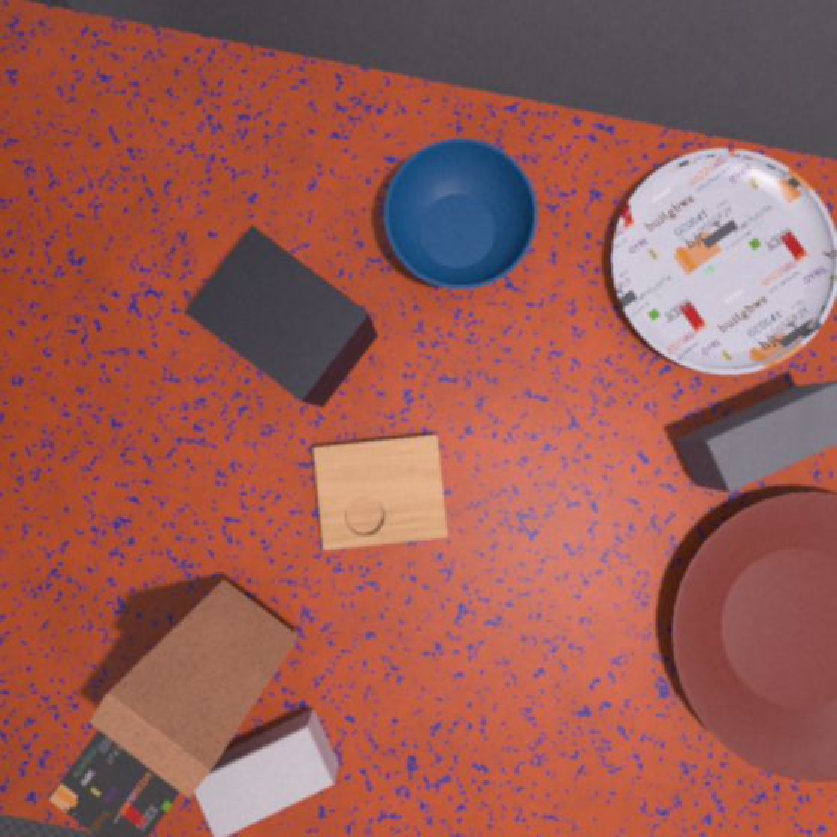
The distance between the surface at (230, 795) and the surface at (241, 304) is 36.3 cm.
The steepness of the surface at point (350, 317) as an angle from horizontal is 0°.
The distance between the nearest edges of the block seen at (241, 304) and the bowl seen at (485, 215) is 5.0 cm.
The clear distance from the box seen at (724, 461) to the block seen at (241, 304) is 25.8 cm.
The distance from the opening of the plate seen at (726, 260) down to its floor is 1.0 cm.
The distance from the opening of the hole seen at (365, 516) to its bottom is 0.6 cm.
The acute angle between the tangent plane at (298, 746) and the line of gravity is 90°.
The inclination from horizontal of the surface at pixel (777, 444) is 0°.
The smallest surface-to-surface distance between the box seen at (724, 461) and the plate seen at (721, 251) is 2.5 cm.
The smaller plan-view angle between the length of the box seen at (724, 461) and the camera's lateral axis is 24°.
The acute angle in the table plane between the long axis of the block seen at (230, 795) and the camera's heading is 64°.
